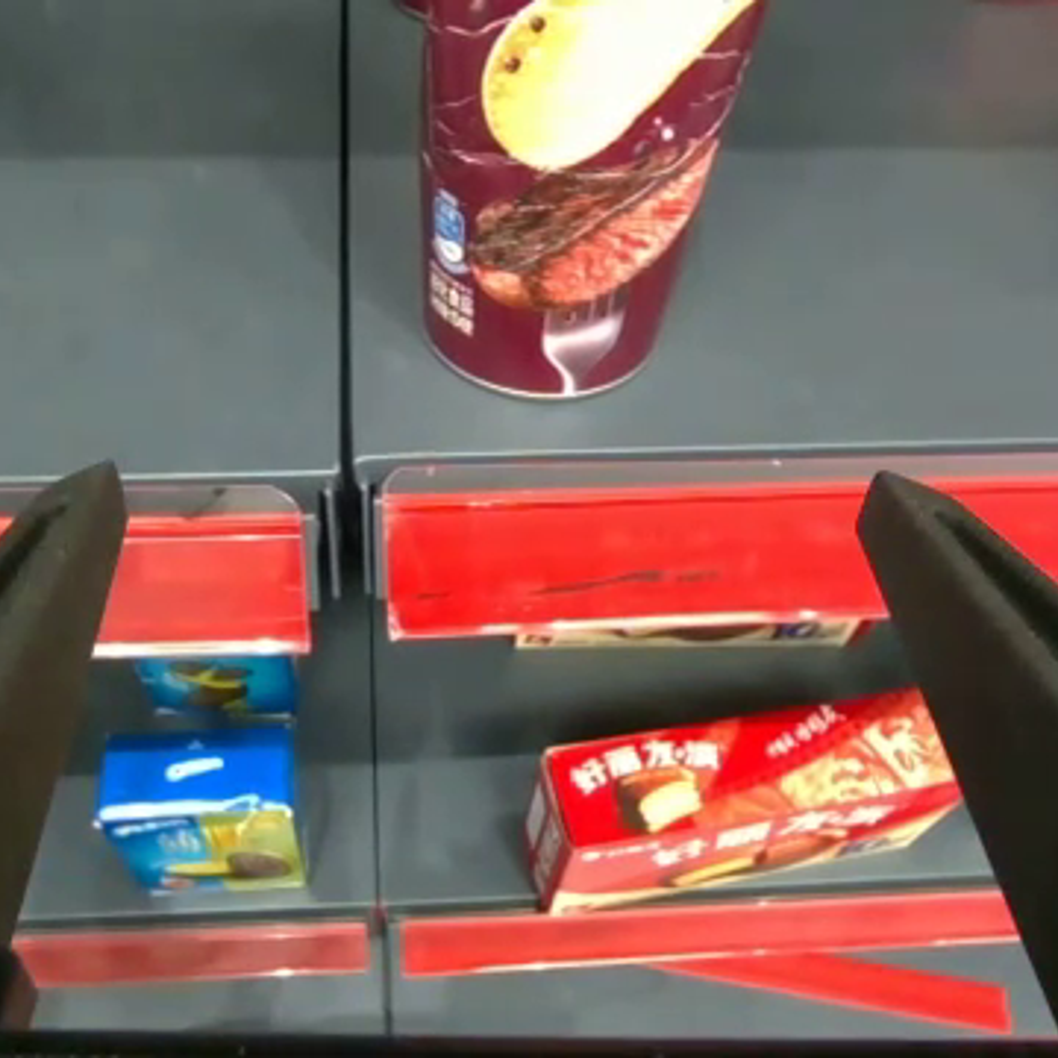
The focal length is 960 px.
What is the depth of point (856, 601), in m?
0.241
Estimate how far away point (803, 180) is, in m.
0.293
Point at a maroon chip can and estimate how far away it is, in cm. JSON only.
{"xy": [574, 86], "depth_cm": 17.8}
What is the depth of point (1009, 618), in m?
0.095
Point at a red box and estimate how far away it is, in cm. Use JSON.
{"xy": [680, 809], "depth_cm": 46.3}
